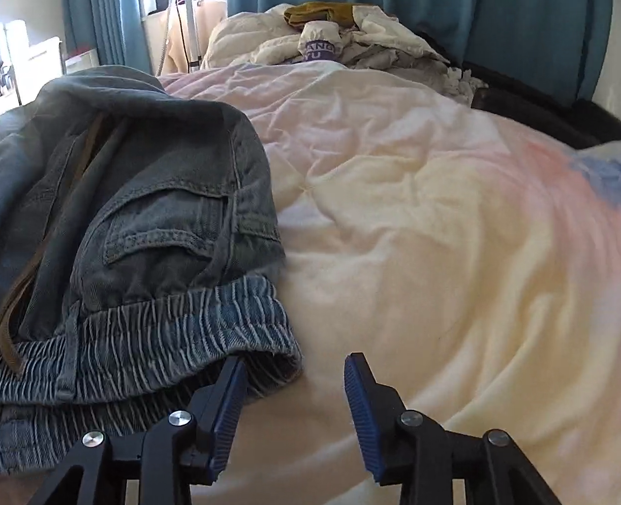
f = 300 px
How far does the spot at (246, 185) sit from the spot at (351, 81)?
(A) 5 inches
(B) 7 inches
(C) 11 inches
(D) 3 inches
Answer:
C
Which is closer to where the photo was taken from, the spot at (53, 286) or the spot at (363, 73)?
(A) the spot at (363, 73)
(B) the spot at (53, 286)
Answer:
B
Give me the range from the camera to the spot at (195, 404).
(A) 3 inches
(B) 6 inches
Answer:
A
Estimate how far from the lens the spot at (428, 348) is.
(A) 3 inches
(B) 6 inches
(C) 11 inches
Answer:
B
closer one? the spot at (351, 81) / the spot at (246, 185)
(A) the spot at (351, 81)
(B) the spot at (246, 185)
Answer:
B
So how far away from us is the spot at (94, 98) in this picture?
(A) 2 inches
(B) 8 inches
(C) 1 inch
(D) 4 inches
Answer:
B
